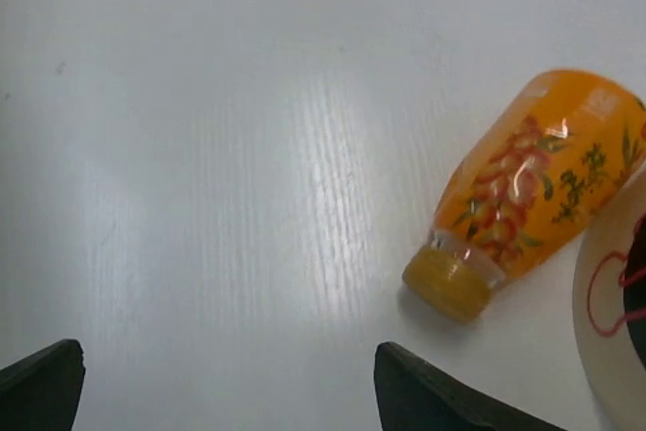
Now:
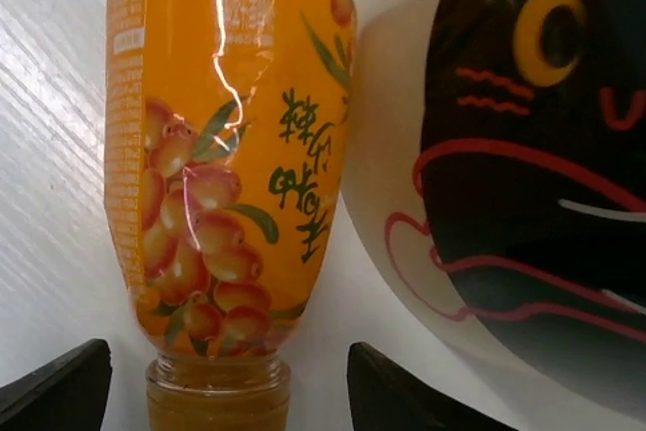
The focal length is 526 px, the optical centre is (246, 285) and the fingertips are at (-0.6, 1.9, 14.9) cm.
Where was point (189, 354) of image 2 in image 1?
[460, 238]
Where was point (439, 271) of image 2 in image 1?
[619, 287]
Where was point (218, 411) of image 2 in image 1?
[458, 271]
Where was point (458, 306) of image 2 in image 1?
[617, 318]
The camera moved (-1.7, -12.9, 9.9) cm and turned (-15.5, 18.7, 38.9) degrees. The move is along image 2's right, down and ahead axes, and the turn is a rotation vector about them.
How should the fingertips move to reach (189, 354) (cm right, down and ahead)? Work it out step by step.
Same point in image 1: (460, 238)
Lens distortion: small
Corrected for the turn = (460, 238) rotated by (15.5, -18.7, -38.9) degrees = (174, 30)
Parallax in y = 30 - 354 = -324 px
Pixels from centre = 30 - 285 = -255 px
Depth = (focal length * move down - pixels from centre * move ahead) / parallax = (526 * (-12.9) - (-255) * 9.9) / (-324) = (-6785.4 - (-2524.5)) / (-324) = -4260.9 / (-324) = 13.2 cm
Right of the camera = (x - centre x) * depth / focal length = (189 - 246) * 13.2 / 526 = -1.4 cm
Down from the camera = (y - centre y) * depth / focal length = (354 - 285) * 13.2 / 526 = 1.7 cm
Offset = (right, down, depth) - fingertips = (-1.4, 1.7, 13.2) - (-0.6, 1.9, 14.9) = (-0.8, -0.2, -1.7) cm
Is that point where the fingertips would close? maybe
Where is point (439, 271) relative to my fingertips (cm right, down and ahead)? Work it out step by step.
Same point in image 1: (619, 287)
Lens distortion: small
Corrected for the turn = (619, 287) rotated by (15.5, -18.7, -38.9) degrees = (316, -10)
Parallax in y = -10 - 271 = -281 px
Pixels from centre = -10 - 285 = -295 px
Depth = (focal length * move down - pixels from centre * move ahead) / parallax = (526 * (-12.9) - (-295) * 9.9) / (-281) = (-6785.4 - (-2920.5)) / (-281) = -3864.9 / (-281) = 13.8 cm
Right of the camera = (x - centre x) * depth / focal length = (439 - 246) * 13.8 / 526 = 5.1 cm
Down from the camera = (y - centre y) * depth / focal length = (271 - 285) * 13.8 / 526 = -0.4 cm
Offset = (right, down, depth) - fingertips = (5.1, -0.4, 13.8) - (-0.6, 1.9, 14.9) = (5.7, -2.3, -1.1) cm
Is that point where the fingertips would close? no
